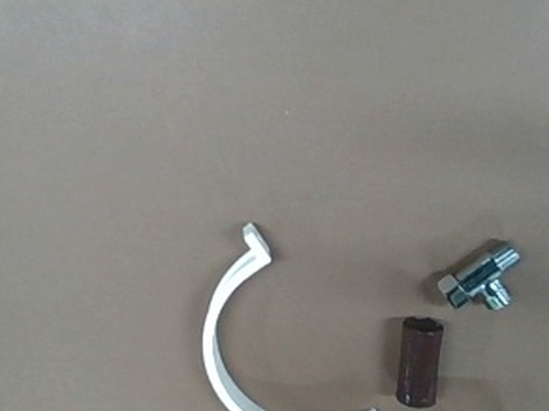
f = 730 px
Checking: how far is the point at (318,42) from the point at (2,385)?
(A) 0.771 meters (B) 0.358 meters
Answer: B
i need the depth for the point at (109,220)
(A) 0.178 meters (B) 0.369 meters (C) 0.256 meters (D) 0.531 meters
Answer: D
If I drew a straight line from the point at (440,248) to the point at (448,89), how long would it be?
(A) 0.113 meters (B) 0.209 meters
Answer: A
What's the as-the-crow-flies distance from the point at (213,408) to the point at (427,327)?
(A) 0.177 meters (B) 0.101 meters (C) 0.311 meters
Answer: A
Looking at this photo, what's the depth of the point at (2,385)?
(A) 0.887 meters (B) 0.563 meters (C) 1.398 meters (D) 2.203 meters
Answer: B
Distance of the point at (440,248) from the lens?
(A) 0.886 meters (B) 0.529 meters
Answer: B
